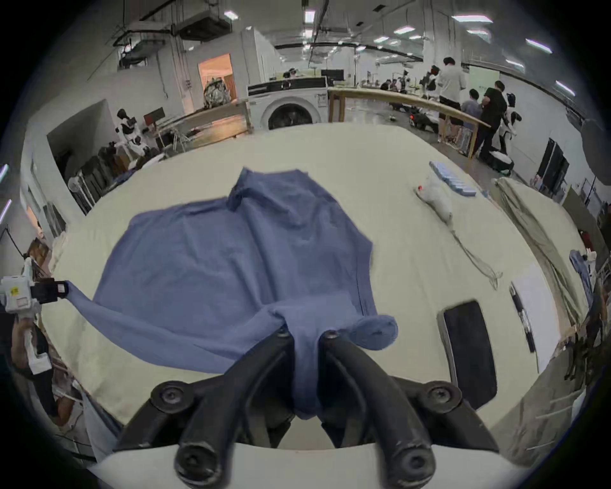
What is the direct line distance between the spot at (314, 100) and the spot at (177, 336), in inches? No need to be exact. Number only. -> 58
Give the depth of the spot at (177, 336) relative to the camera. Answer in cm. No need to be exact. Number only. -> 20
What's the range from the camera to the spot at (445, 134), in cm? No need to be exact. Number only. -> 223
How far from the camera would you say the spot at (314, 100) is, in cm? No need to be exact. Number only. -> 105
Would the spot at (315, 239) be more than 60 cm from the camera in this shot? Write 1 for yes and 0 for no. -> 0
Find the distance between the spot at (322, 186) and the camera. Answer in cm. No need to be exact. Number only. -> 41
